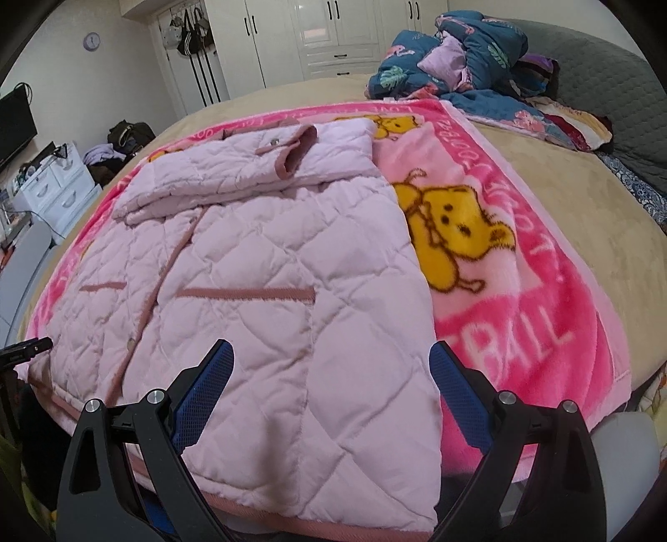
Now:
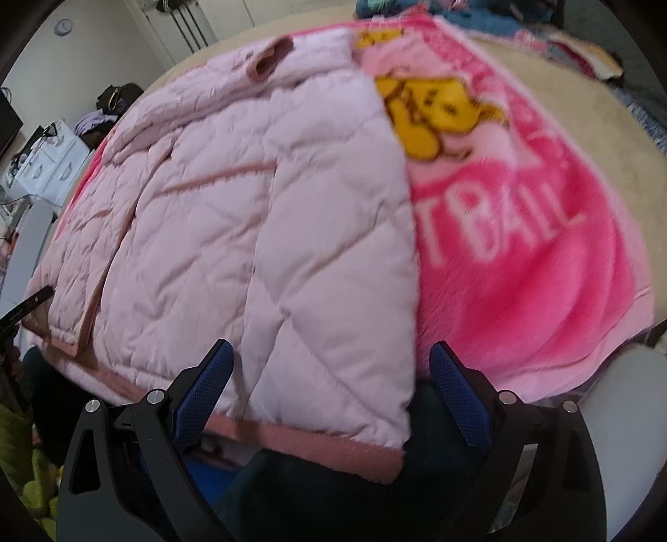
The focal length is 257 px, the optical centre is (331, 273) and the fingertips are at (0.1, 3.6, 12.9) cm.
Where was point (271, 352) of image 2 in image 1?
[331, 476]
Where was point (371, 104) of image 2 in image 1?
[399, 229]
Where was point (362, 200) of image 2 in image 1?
[401, 351]
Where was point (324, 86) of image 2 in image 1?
[351, 196]
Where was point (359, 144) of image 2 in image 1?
[392, 283]
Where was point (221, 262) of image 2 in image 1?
[275, 394]
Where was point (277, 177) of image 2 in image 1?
[317, 309]
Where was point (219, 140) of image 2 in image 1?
[248, 243]
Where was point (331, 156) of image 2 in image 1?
[367, 296]
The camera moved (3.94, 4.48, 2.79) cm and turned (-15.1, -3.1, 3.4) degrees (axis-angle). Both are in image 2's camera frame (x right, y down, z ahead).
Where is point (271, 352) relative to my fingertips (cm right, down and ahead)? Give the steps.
In image 1: (331, 476)
Lens distortion: significant, but it mostly cancels in the depth
With the camera's turn undone = (331, 476) rotated by (15.1, 3.1, -3.4) degrees = (352, 383)
Disparity in x = 352 - 271 = 81 px
Pixels from centre = 352 - 331 = 21 px
Depth = (focal length * move right - pixels from centre * move ahead) / disparity = (257 * 3.94 - 21 * 2.79) / 81 = (1012.58 - 58.59) / 81 = 953.99 / 81 = 11.8 cm
Right of the camera ≈ -2.9 cm
Down from the camera ≈ 3.8 cm
Offset = (right, down, depth) - fingertips = (-2.9, 3.8, 11.8) - (0.1, 3.6, 12.9) = (-3.0, 0.2, -1.1) cm
Would the fingertips close on that exact spot? maybe
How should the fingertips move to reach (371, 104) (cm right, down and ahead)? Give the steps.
In image 1: (399, 229)
Lens distortion: too large to triangulate
Depth ≈ 19.7 cm
Right of the camera ≈ 3.7 cm
Down from the camera ≈ -15.7 cm
Offset = (right, down, depth) - fingertips = (3.7, -15.7, 19.7) - (0.1, 3.6, 12.9) = (3.6, -19.3, 6.8) cm
Would the fingertips close on that exact spot? no
